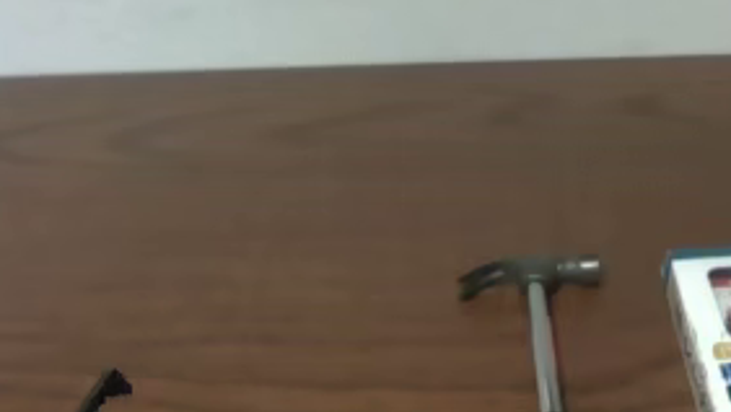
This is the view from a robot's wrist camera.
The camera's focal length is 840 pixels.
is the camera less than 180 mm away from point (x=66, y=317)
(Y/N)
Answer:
N
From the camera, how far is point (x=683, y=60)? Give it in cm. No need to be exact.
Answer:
58 cm
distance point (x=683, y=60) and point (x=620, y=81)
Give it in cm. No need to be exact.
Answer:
6 cm
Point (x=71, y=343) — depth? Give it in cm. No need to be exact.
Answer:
40 cm
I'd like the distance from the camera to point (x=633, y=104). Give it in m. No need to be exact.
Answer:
0.53 m
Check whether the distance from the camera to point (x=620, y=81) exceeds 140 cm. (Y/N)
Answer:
N
